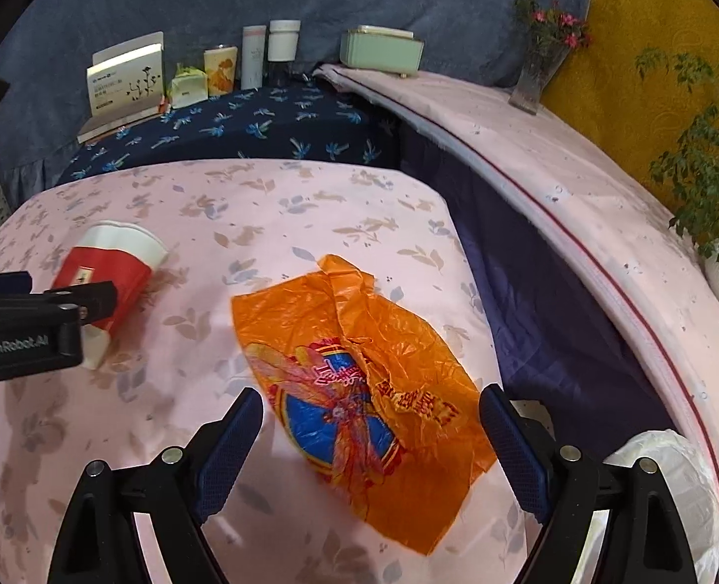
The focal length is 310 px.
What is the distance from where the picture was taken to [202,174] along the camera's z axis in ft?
0.894

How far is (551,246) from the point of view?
26.5 centimetres

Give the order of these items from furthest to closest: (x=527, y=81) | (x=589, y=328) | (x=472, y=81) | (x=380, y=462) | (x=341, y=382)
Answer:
(x=472, y=81)
(x=527, y=81)
(x=589, y=328)
(x=341, y=382)
(x=380, y=462)

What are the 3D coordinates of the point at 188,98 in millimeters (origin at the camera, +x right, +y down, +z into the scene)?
(-407, -464, 541)

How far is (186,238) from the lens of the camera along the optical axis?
210mm

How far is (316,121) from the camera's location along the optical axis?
1.674 ft

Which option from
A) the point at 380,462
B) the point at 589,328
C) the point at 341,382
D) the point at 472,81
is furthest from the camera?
the point at 472,81

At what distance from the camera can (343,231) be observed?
0.232 metres

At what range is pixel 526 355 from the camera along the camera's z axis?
1.701 feet

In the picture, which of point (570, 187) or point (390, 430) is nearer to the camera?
point (390, 430)

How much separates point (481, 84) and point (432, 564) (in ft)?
3.933

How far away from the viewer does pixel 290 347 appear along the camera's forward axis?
154 millimetres

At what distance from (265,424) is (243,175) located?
23.9 centimetres

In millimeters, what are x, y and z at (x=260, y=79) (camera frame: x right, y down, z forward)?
(-271, -575, 656)

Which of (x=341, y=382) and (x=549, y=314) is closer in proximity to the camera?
(x=341, y=382)

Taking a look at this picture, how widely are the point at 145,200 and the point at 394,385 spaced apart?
280mm

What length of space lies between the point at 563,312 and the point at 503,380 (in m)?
0.219

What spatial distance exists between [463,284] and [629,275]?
0.565ft

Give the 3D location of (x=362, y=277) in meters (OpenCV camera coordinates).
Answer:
(0.002, -0.007, 0.161)

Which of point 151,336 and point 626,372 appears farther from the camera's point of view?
point 626,372

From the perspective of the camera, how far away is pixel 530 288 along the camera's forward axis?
46.6 cm

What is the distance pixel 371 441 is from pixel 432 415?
0.103ft

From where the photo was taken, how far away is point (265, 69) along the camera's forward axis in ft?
2.141
